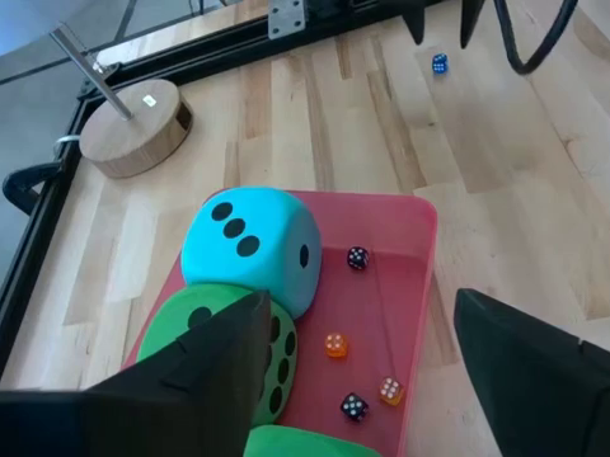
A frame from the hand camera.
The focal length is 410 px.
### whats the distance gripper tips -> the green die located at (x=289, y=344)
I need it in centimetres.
19.1 cm

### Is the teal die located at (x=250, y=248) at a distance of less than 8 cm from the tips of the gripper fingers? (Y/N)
N

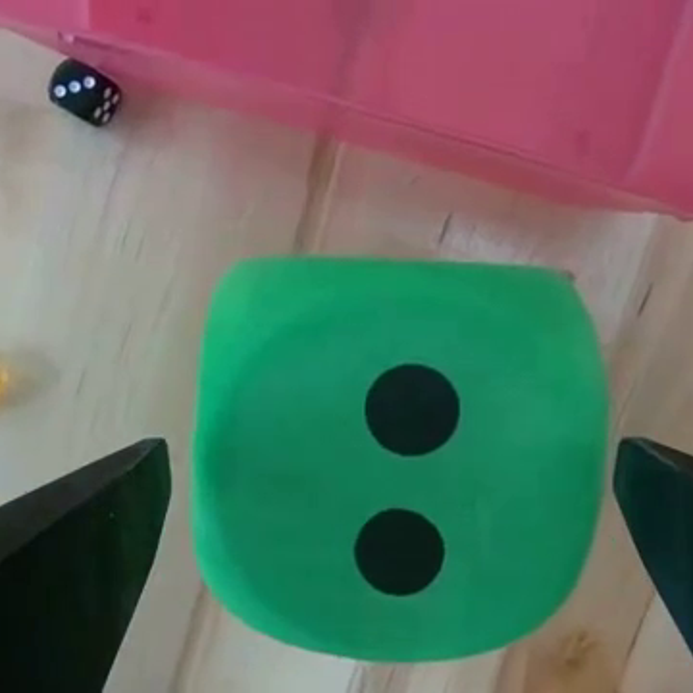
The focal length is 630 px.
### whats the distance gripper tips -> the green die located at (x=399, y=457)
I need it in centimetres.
0.4 cm

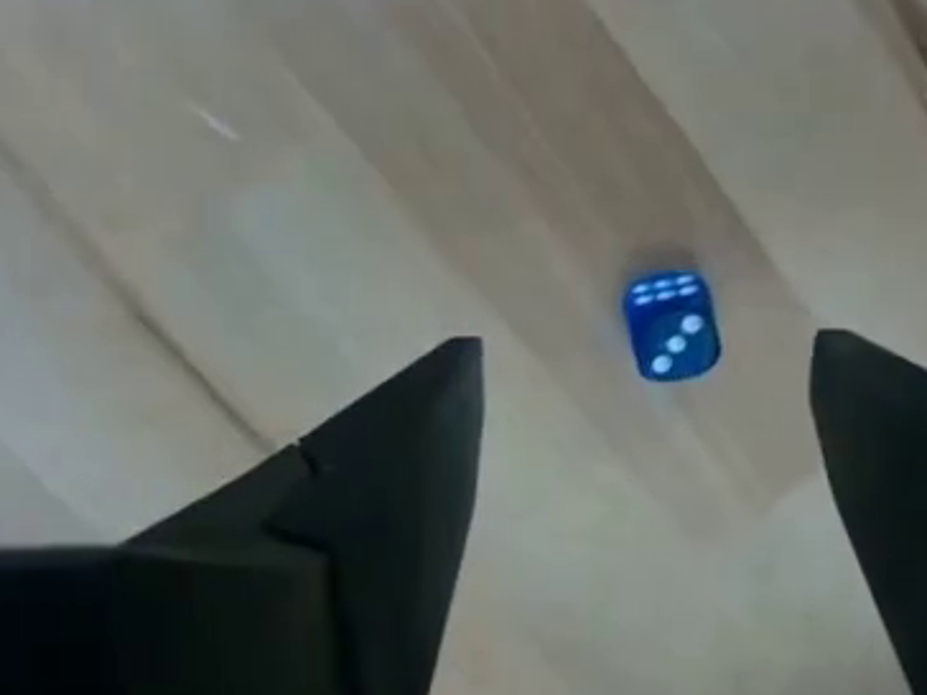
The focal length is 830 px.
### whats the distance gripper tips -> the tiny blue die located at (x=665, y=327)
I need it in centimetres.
2.2 cm

